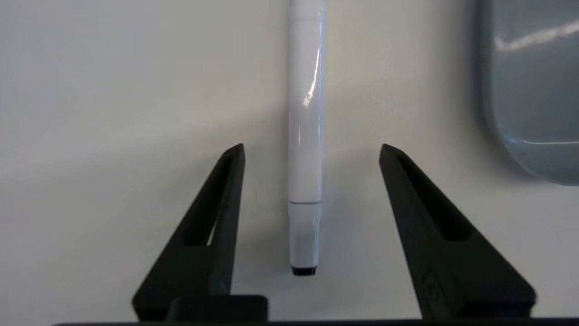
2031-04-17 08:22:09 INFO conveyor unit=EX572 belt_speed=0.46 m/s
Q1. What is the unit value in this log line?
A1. The unit value is EX572.

Q2. What's the depth to pixel (349,295)? Answer in a sentence.
A2. It's about 6.5 inches away.

Q3. Check whether the distance from the camera to pixel (321,246) is below 10 inches.
A3. yes

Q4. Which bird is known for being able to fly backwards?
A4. The hummingbird is known for being able to fly backwards.

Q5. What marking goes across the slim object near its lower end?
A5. A thin dark line

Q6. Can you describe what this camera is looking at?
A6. A slim white object shaped like a marker or pen lies on a pale surface, between two black gripper fingers. Part of a smooth blue-grey object with a rounded corner shows at the upper right.

Q7. Tell me the distance from the viewpoint to the marker located at (307,136). Tell me briefly.
A7. Close to 5.8 inches.

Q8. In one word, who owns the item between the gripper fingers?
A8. Unknown

